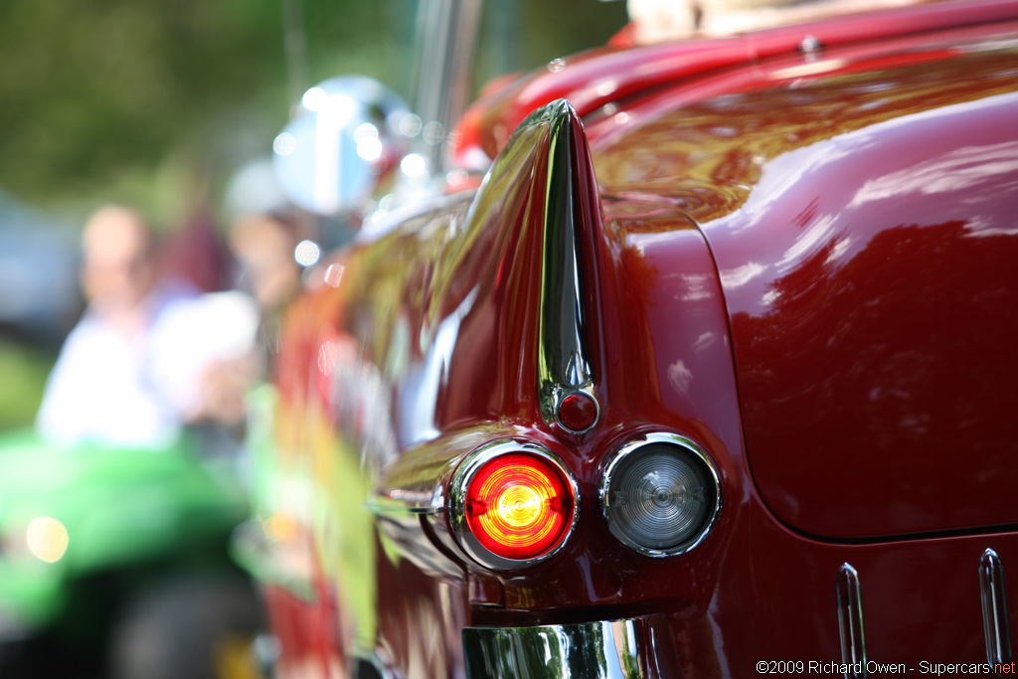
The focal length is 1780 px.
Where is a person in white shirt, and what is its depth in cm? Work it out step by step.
Pixel: (133, 344)
Edges: (123, 443), (141, 218)
Apparent span = sqrt((141 - 123)**2 + (443 - 218)**2) = 226 px
True span ~ 62.2 cm
Depth = focal length * true span / apparent span = 1780 * 62.2 / 226 = 489.9 cm
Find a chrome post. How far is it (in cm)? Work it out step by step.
Pixel: (994, 608)
Edges: (988, 549), (1000, 663)
Apparent span = sqrt((1000 - 988)**2 + (663 - 549)**2) = 115 px
True span ~ 10.0 cm
Depth = focal length * true span / apparent span = 1780 * 10.0 / 115 = 154.8 cm
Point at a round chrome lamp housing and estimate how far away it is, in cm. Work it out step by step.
Pixel: (469, 494)
Edges: (449, 521), (574, 478)
Apparent span = sqrt((574 - 449)**2 + (521 - 478)**2) = 132 px
True span ~ 11.3 cm
Depth = focal length * true span / apparent span = 1780 * 11.3 / 132 = 152.4 cm
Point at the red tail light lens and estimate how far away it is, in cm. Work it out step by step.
Pixel: (519, 506)
Edges: (466, 493), (573, 518)
Apparent span = sqrt((573 - 466)**2 + (518 - 493)**2) = 110 px
True span ~ 9.4 cm
Depth = focal length * true span / apparent span = 1780 * 9.4 / 110 = 152.1 cm
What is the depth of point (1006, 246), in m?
1.55
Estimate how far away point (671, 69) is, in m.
2.06
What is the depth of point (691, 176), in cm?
174.9
